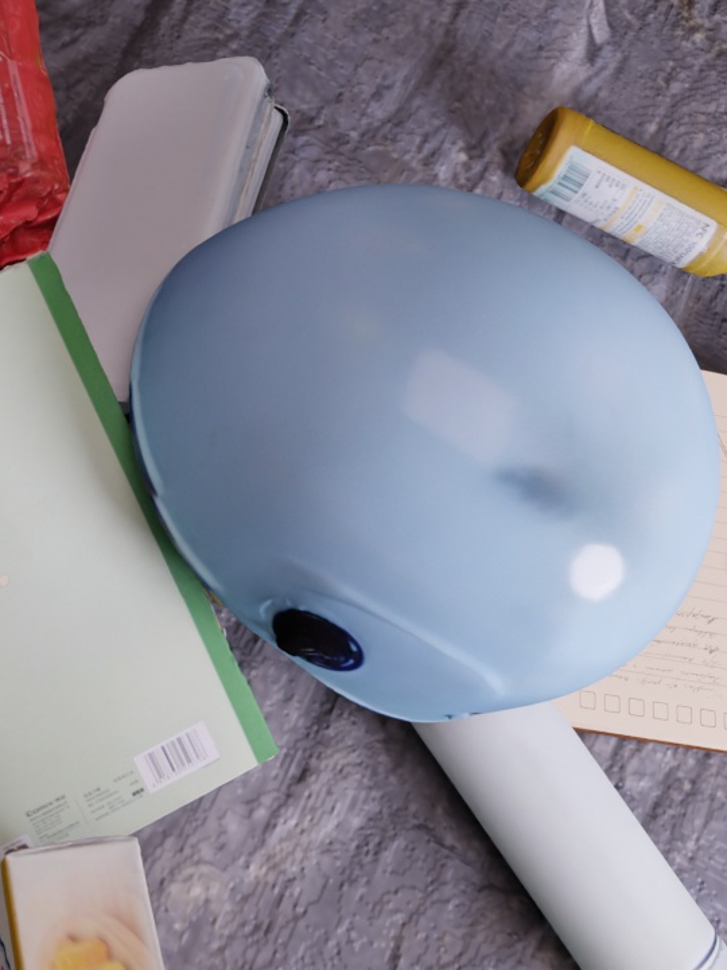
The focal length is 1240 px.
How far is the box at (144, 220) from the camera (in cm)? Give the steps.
Endpoints: (253, 59), (115, 396)
Real span ~ 18.2 cm
Span in the image = sqrt((253 - 115)**2 + (396 - 59)**2) = 364 px
Distance = focal length * real span / span in the image = 1240 * 18.2 / 364 = 62.0 cm
